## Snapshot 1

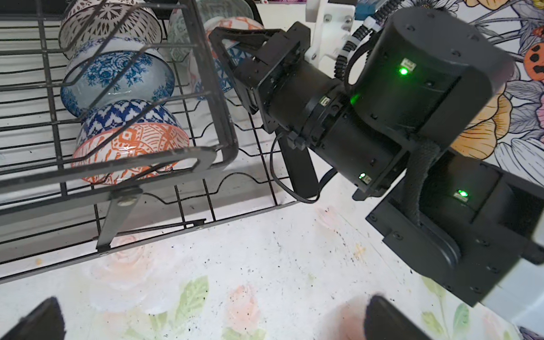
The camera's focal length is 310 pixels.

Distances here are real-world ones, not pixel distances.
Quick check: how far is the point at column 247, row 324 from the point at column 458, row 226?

about 26 centimetres

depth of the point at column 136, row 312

about 32 centimetres

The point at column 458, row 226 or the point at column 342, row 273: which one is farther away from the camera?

the point at column 342, row 273

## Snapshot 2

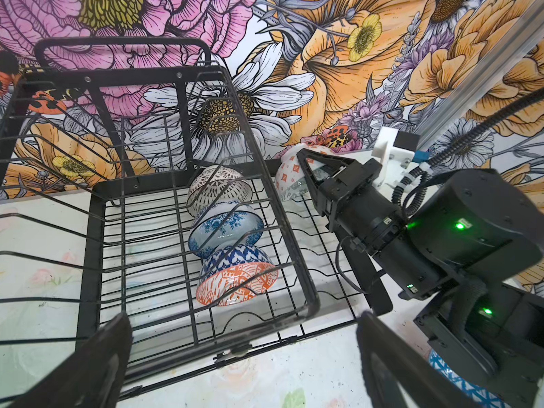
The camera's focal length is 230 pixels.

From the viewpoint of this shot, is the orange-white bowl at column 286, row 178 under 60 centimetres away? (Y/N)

Y

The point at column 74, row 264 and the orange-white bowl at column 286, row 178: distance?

about 36 centimetres

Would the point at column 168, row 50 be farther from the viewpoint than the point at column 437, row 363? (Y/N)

N

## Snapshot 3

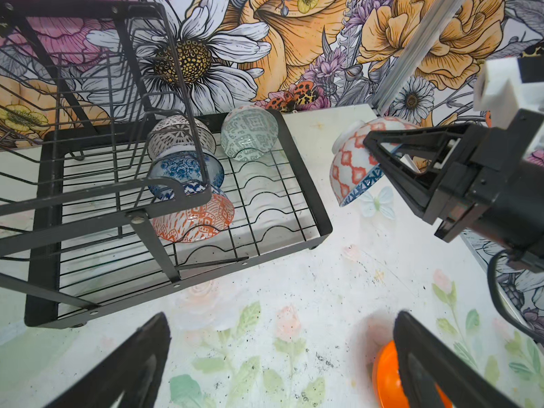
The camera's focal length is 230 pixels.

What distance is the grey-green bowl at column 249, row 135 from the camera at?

about 50 centimetres

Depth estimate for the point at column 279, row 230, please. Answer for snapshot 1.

about 43 centimetres

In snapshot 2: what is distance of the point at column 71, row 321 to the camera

about 30 centimetres

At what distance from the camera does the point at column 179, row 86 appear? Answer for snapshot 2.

about 26 centimetres

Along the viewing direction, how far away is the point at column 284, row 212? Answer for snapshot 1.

about 45 centimetres

